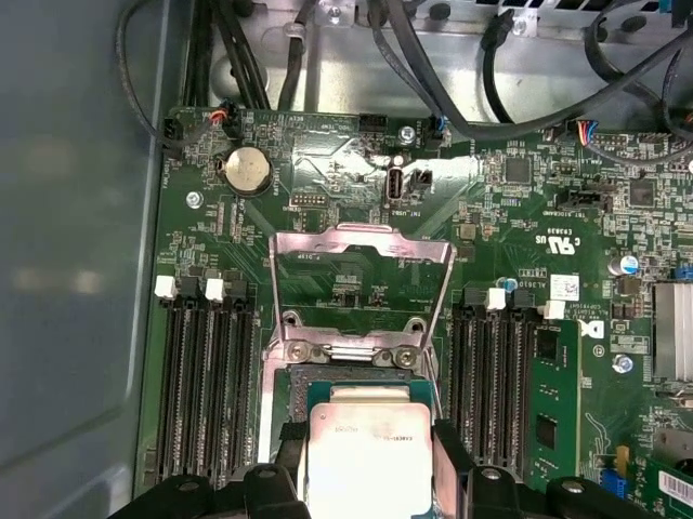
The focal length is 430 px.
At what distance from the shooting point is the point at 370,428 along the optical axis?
5.85 inches

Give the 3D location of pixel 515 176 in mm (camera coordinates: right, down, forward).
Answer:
(79, -40, 196)

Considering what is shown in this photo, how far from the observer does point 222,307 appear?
184mm

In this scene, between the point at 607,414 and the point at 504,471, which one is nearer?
the point at 504,471

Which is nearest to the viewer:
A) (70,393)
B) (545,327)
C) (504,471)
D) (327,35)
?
(504,471)

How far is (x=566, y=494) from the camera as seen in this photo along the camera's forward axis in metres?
0.100

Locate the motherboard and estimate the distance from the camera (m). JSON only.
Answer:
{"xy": [520, 233], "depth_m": 0.194}

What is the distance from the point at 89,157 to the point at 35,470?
0.324ft

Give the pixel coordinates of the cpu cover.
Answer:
(357, 240)

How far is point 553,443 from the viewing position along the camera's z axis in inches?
6.50

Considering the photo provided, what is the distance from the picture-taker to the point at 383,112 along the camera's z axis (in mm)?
212

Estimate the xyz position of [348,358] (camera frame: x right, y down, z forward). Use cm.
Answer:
(0.2, 4.0, 18.3)

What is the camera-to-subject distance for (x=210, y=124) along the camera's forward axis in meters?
0.193

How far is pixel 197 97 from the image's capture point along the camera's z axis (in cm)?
21.1

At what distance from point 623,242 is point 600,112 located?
68 mm

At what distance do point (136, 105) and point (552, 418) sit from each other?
202 mm

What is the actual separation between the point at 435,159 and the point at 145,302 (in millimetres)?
144

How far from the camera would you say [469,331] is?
18.6cm

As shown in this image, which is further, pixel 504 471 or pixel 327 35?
pixel 327 35
